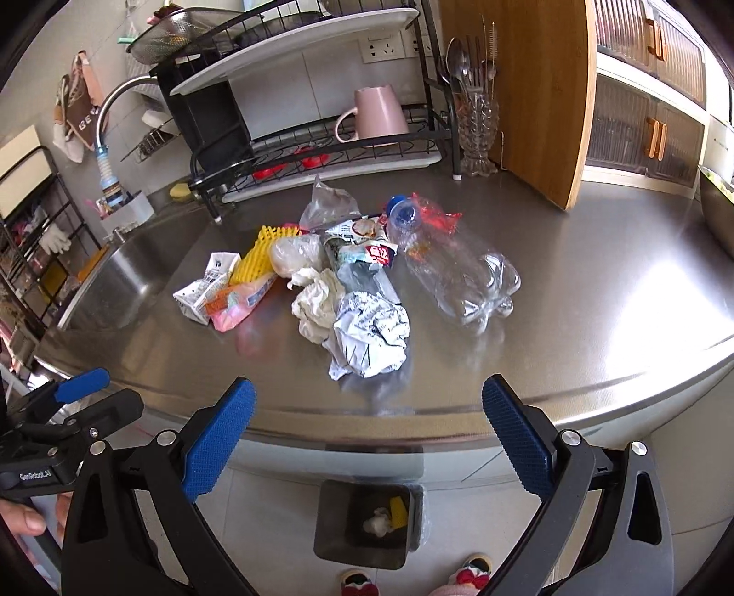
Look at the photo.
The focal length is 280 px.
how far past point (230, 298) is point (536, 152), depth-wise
approximately 62 millimetres
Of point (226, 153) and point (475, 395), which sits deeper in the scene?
point (226, 153)
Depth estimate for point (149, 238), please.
approximately 655 millimetres
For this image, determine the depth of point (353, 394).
approximately 189 millimetres
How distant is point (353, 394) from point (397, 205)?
approximately 179 millimetres
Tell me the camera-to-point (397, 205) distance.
approximately 264 millimetres
